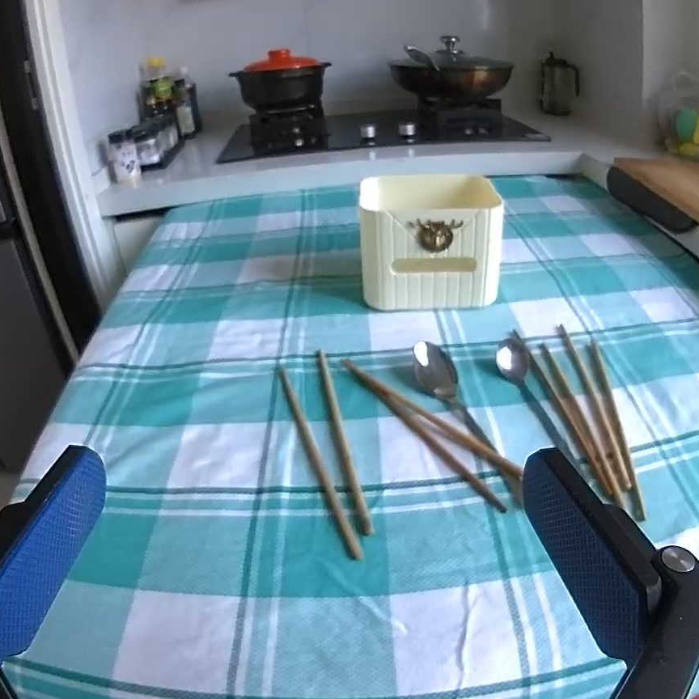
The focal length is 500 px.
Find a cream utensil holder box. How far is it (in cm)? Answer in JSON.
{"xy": [429, 231], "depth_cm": 52.2}
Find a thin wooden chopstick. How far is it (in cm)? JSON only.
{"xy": [298, 417], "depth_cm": 44.4}
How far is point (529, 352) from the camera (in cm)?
48.4
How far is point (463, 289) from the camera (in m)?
0.558
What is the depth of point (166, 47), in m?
1.310
